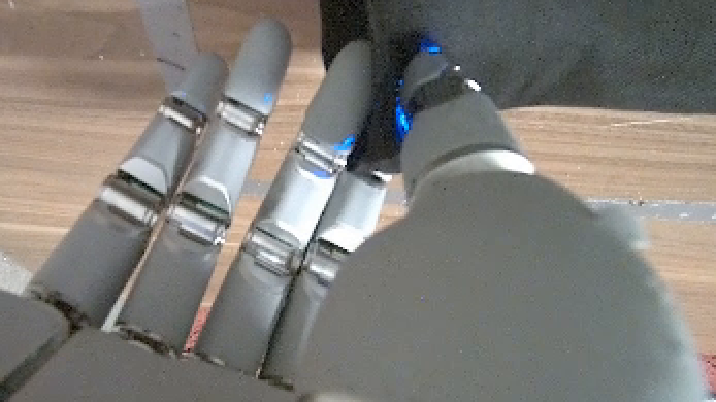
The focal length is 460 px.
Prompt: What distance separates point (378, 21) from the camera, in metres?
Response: Its depth is about 0.133 metres.

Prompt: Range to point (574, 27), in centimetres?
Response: It's roughly 16.2 centimetres from the lens.

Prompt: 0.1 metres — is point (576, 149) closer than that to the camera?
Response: no

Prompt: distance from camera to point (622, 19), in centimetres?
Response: About 16.3 centimetres from the camera.

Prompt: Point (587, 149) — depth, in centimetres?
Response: Approximately 23.9 centimetres.

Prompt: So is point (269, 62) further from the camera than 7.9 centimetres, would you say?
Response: yes

